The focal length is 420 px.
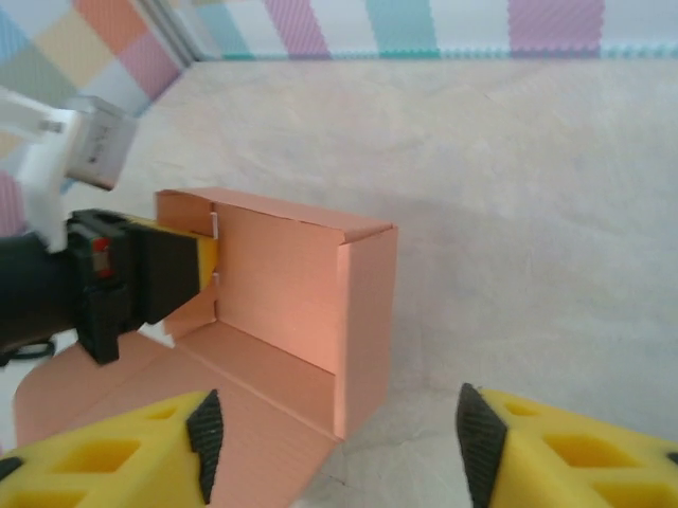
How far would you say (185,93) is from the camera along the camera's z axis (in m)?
0.69

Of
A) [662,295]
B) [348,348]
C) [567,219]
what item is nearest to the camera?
[348,348]

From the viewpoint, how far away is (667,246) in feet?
0.88

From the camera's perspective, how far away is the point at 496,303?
29.0 cm

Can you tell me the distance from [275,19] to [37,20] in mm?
355

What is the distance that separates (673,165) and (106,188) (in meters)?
0.37

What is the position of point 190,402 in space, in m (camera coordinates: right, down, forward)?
(-0.029, 0.029, 0.082)

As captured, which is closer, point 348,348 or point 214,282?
point 348,348

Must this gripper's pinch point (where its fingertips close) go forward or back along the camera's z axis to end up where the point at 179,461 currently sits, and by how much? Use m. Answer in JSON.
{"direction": "back", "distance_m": 0.022}

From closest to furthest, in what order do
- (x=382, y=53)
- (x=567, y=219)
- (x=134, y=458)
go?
1. (x=134, y=458)
2. (x=567, y=219)
3. (x=382, y=53)

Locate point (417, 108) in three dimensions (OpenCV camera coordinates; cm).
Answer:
(8.9, -15.7, 44.3)

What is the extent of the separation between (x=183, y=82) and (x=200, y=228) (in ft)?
1.83

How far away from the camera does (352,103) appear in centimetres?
49.4

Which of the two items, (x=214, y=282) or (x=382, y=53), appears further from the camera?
(x=382, y=53)

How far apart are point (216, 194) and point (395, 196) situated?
17.6 cm

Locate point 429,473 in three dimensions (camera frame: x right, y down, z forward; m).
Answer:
(0.057, 0.130, 0.246)

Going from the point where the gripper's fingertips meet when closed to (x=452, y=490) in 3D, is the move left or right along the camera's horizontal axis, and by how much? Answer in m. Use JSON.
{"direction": "right", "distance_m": 0.067}

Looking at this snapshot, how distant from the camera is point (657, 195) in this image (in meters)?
0.29

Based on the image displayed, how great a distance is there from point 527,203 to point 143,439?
1.065ft

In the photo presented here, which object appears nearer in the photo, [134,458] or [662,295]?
[134,458]

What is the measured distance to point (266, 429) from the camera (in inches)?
8.34

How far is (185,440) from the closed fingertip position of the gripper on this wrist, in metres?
0.03

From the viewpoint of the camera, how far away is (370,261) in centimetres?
18.6

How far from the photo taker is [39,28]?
2.030 ft

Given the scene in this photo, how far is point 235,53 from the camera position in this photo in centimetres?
72.4

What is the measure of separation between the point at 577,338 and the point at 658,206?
115 mm

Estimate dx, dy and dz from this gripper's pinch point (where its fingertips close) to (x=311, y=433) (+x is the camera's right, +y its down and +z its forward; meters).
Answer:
(-0.013, 0.054, 0.115)
